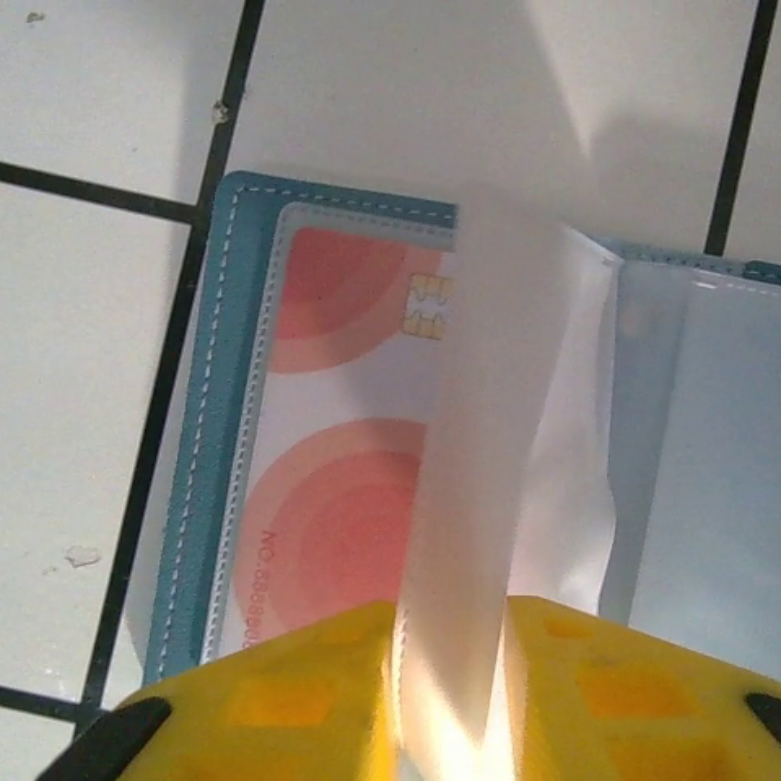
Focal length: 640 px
Question: Would sliding the white credit card at (334, 487) a little rightward in the image bring it nearer to the translucent sleeve leaf at (487, 422)?
Options: no | yes
Answer: yes

Question: Tracing a straight line with your finger from the translucent sleeve leaf at (487, 422) toward the white credit card at (334, 487), do you move left or right?
Options: left | right
Answer: left

